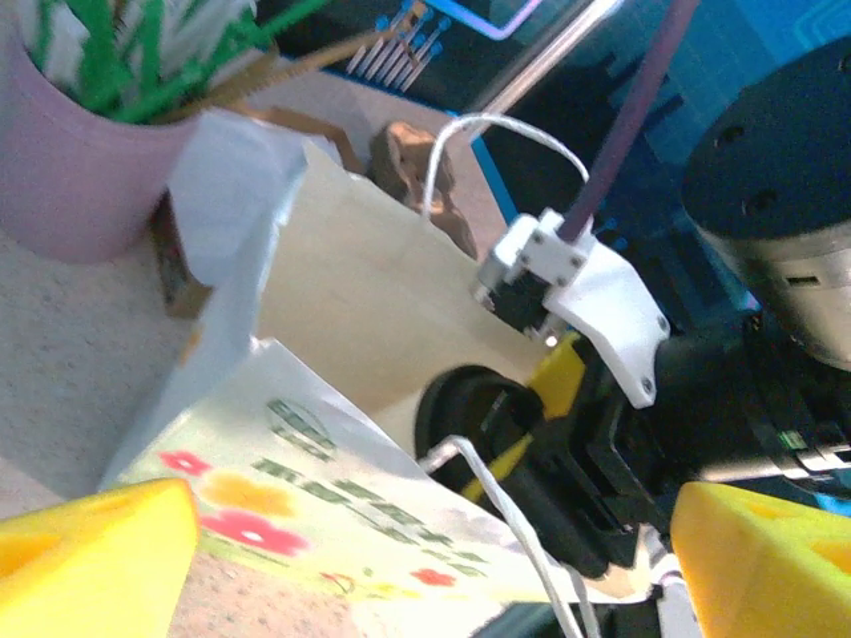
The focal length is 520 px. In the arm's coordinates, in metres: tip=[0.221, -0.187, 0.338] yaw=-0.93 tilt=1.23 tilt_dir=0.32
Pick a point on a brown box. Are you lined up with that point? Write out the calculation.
Brown box: at (184, 293)
Going straight down, the gripper lands at: (63, 631)
Error right in the image: about -0.009 m (measured parallel to the ground, though from here the point appears right of the landing spot)
Error up in the image: about 0.221 m
Image right, in the arm's axes = (cos(yaw), sin(yaw)) = (cos(-0.93), sin(-0.93)) = (0.598, -0.802)
Image up, in the arm's axes = (-sin(yaw), cos(yaw)) = (0.802, 0.598)
Move = error right * image right + error up * image up = -0.009 * (0.598, -0.802) + 0.221 * (0.802, 0.598) = (0.172, 0.139) m
Goal = tip + move = (0.221, -0.187) + (0.172, 0.139) = (0.393, -0.048) m
Distance to move = sqrt(0.172^2 + 0.139^2) = 0.221 m
Lined up (within 0.02 m)? 0.221 >= 0.02, so no
